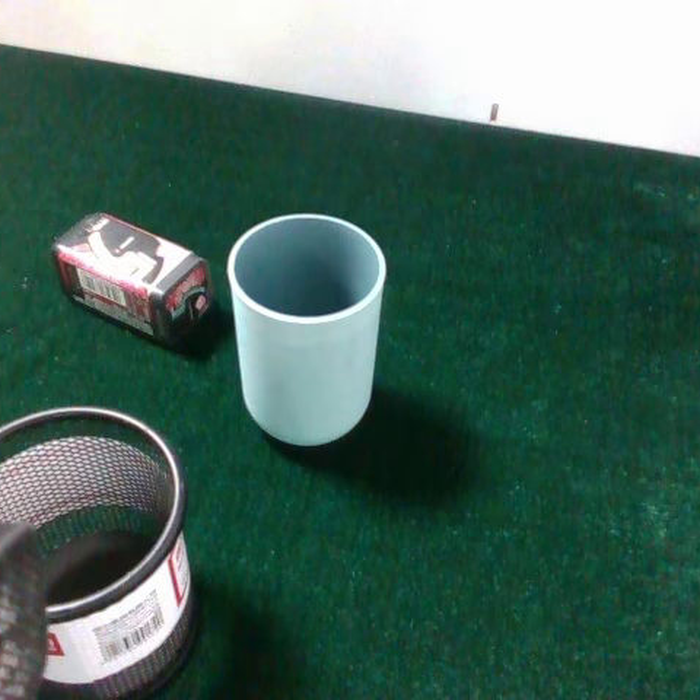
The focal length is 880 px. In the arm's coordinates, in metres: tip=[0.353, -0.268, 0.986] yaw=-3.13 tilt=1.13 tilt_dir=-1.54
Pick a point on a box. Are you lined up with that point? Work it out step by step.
Box: pixel (136, 277)
Going straight down, the gripper lands: below the image
Offset right in the image ≈ -0.128 m
Offset up in the image ≈ 0.295 m
Image right, in the arm's axes = (cos(yaw), sin(yaw)) = (cos(-3.13), sin(-3.13)) = (-1.000, -0.012)
Image up, in the arm's axes = (-sin(yaw), cos(yaw)) = (0.012, -1.000)
Move = offset right * image right + offset up * image up = -0.128 * (-1.000, -0.012) + 0.295 * (0.012, -1.000) = (0.132, -0.293) m
New position = tip + move = (0.353, -0.268) + (0.132, -0.293) = (0.485, -0.561) m
Distance to move = sqrt(0.132^2 + (-0.293)^2) = 0.321 m
Lined up (within 0.02 m)? 0.321 >= 0.02, so no
